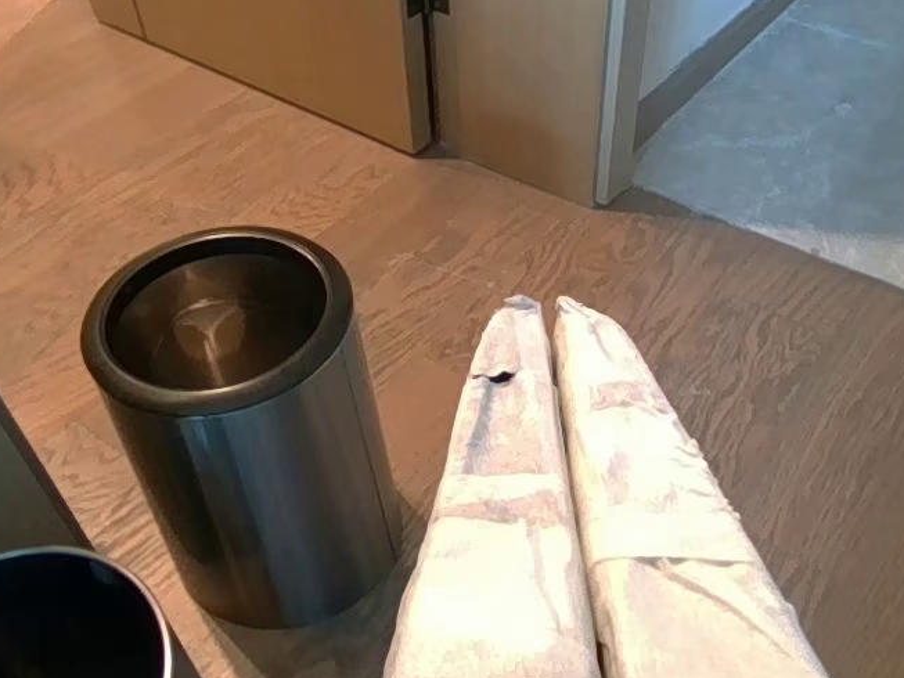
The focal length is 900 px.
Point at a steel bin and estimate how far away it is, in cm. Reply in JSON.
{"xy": [231, 417], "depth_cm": 64.0}
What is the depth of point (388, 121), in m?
1.356
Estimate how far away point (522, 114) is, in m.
1.246
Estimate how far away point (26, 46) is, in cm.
165.3
